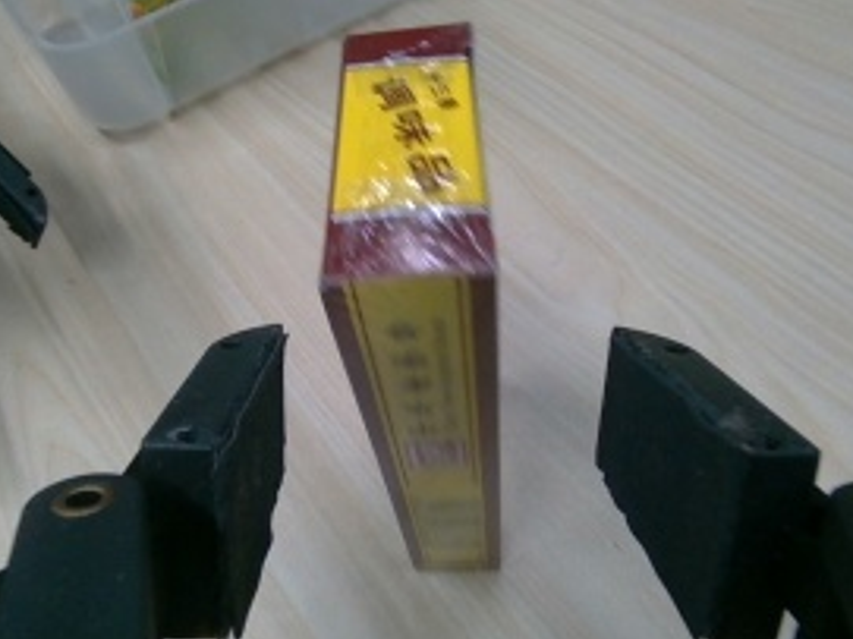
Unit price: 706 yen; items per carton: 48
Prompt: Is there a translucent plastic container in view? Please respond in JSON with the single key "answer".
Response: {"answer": "yes"}

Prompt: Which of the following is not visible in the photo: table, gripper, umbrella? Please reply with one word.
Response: Umbrella

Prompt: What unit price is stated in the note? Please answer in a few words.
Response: 706 yen

Prompt: To grasp the box located at column 420, row 341, what opening width is needed?
Response: 0.024 m.

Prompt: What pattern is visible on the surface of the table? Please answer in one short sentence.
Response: The table surface has a light wood-grain pattern.

